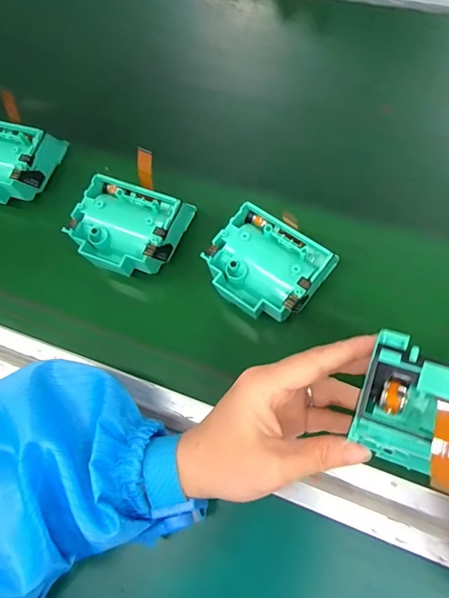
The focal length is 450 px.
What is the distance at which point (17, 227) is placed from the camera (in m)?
0.403

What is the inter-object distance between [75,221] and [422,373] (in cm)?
26.0

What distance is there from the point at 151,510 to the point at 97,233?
0.195 m

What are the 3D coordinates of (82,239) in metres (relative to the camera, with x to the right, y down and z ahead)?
(-0.107, -0.045, 0.336)

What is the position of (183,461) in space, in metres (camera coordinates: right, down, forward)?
(-0.023, 0.090, 0.248)

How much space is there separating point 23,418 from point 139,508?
0.275 ft

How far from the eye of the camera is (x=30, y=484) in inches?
9.58

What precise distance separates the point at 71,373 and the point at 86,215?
0.121 m

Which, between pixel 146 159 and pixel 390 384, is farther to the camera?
pixel 146 159

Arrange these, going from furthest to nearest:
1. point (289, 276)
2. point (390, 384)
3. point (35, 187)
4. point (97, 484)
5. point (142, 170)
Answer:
point (35, 187), point (142, 170), point (289, 276), point (97, 484), point (390, 384)

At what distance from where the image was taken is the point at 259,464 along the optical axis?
227mm

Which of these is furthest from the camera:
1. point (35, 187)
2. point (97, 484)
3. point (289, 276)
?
point (35, 187)

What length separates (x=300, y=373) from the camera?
9.13 inches

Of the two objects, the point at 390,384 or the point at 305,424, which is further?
the point at 305,424

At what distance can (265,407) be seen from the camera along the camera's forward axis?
235 millimetres

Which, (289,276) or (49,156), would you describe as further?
(49,156)

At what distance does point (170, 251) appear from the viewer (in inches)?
13.54

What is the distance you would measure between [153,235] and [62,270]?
10.0cm

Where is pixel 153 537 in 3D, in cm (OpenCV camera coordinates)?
(-4.1, 13.6, 25.5)

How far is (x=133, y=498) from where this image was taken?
0.250 m

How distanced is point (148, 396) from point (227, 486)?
0.105 m

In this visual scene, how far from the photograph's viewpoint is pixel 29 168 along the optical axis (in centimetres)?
36.8

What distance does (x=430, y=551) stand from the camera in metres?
0.266
